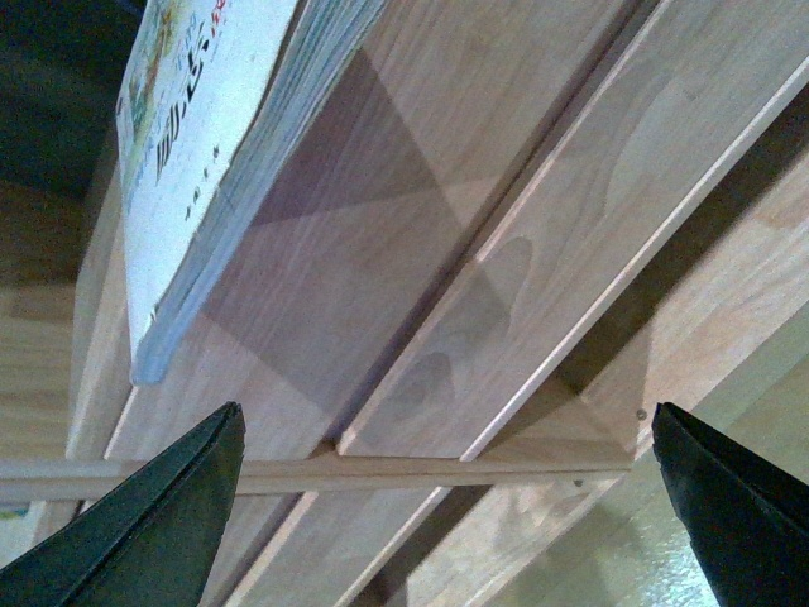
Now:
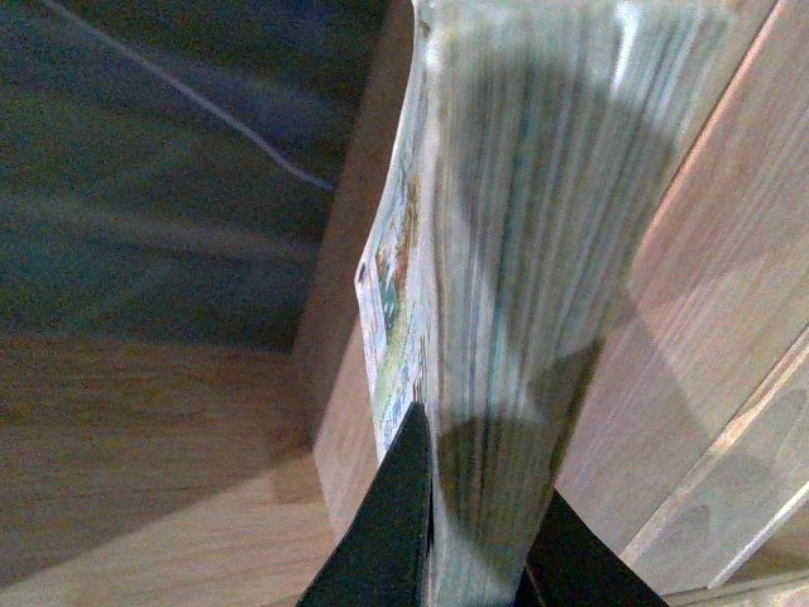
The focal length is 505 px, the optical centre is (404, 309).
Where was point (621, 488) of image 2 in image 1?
[346, 298]
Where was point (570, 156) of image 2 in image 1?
out of view
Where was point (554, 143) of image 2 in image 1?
out of view
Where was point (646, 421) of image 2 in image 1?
[361, 216]
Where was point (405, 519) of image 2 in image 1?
on the gripper
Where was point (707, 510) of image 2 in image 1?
[447, 361]
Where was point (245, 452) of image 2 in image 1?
out of view
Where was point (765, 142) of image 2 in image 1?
out of view
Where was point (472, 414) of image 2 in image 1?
moved
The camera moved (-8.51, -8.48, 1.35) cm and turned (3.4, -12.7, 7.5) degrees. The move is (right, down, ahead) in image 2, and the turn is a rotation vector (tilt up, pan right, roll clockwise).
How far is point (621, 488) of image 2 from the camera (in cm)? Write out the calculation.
In image 1: (346, 298)
Lens distortion: small
Corrected for the turn = (346, 298) rotated by (-3.4, 12.7, -7.5) degrees = (459, 328)
Parallax in x = 459 - 621 = -162 px
Pixels from centre = 459 - 404 = 55 px
Depth = (focal length · move right - pixels from centre · move ahead) / parallax = (505 · (-8.51) - 55 · 1.35) / (-162) = (-4297.55 - 74.25) / (-162) = -4371.8 / (-162) = 27.0 cm
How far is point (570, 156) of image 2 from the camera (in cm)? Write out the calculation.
In image 1: out of view, so can't triangulate
Depth ≈ 5.5 cm
